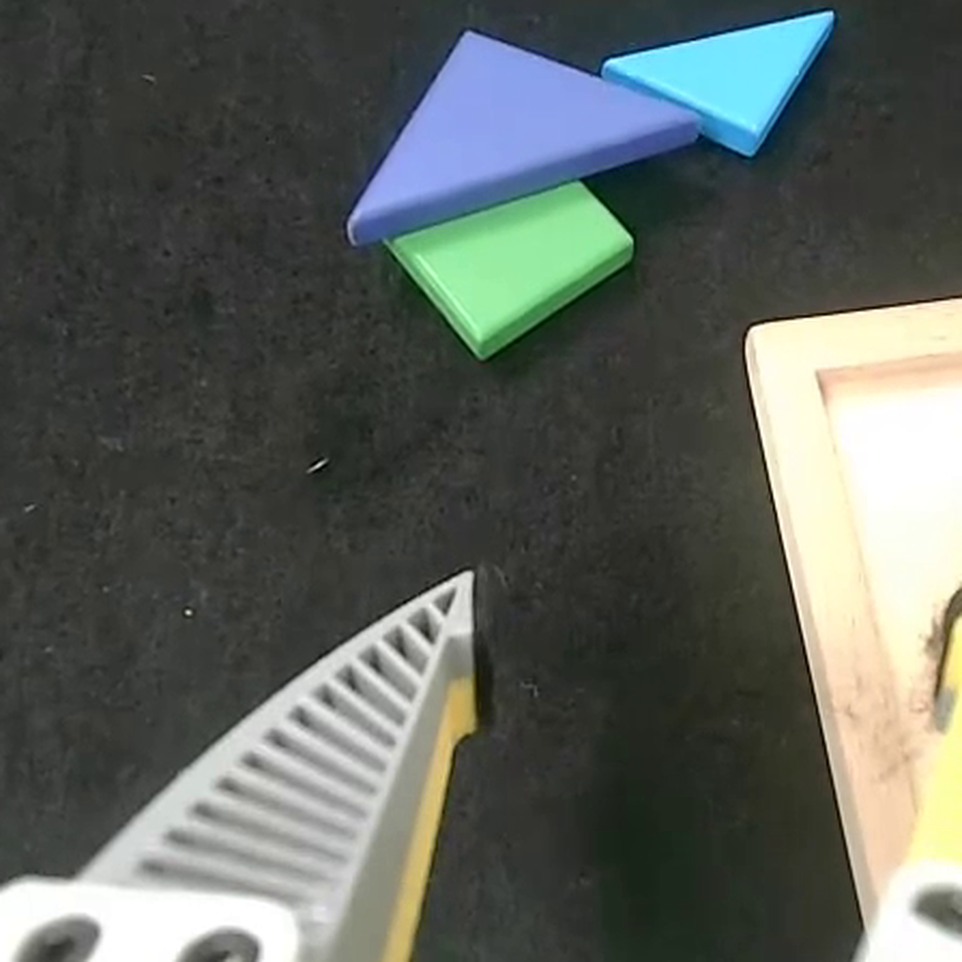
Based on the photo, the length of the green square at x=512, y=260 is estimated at 35 mm.
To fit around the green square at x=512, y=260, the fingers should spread 22 mm.
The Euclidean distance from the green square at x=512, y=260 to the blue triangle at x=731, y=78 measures 56 mm.
